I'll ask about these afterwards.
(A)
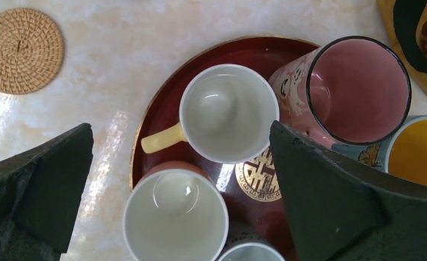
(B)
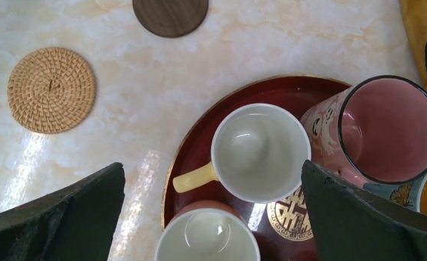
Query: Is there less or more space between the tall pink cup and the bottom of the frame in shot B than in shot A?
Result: less
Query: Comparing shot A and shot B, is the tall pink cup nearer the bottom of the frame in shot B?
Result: yes
